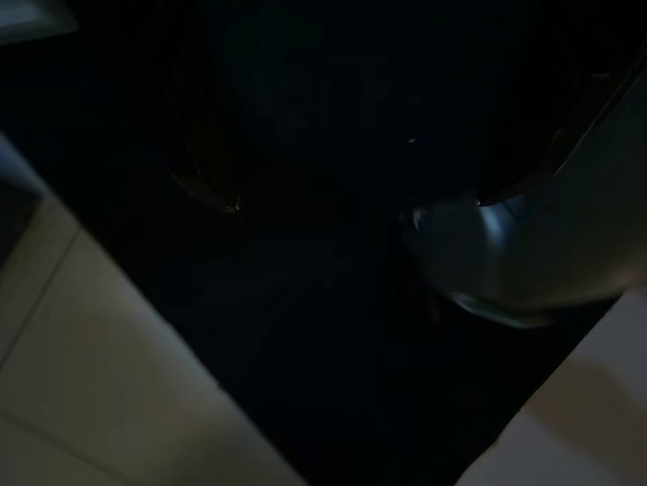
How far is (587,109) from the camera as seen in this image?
0.07m

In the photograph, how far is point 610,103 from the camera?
0.07 metres

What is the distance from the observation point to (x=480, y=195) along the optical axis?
0.377 ft

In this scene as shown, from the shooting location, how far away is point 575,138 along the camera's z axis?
0.08 m
